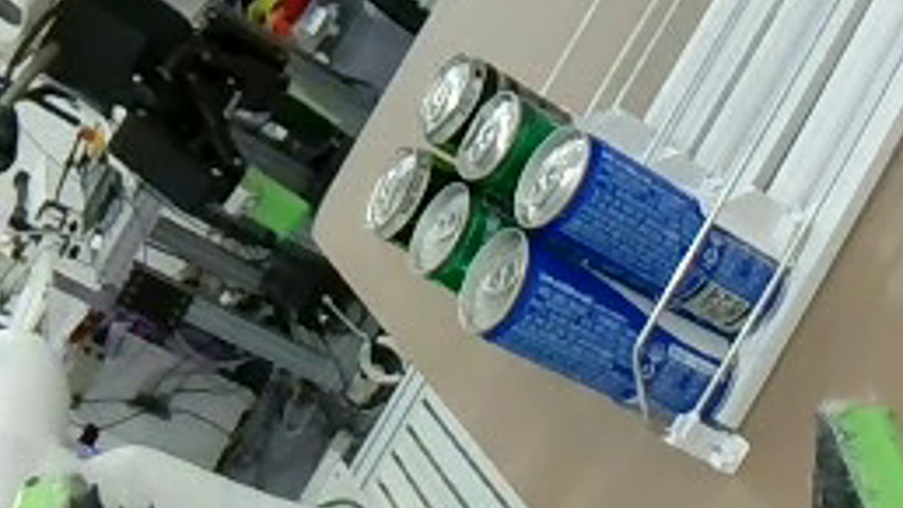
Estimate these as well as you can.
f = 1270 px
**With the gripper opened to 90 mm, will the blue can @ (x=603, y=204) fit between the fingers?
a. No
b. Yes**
b.

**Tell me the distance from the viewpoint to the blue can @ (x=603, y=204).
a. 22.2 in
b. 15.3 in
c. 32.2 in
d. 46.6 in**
a.

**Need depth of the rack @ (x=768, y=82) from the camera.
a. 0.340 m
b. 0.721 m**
b.

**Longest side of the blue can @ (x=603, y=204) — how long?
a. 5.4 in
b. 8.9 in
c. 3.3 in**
a.

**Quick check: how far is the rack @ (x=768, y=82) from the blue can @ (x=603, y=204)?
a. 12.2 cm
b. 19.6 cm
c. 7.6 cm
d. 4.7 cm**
b.

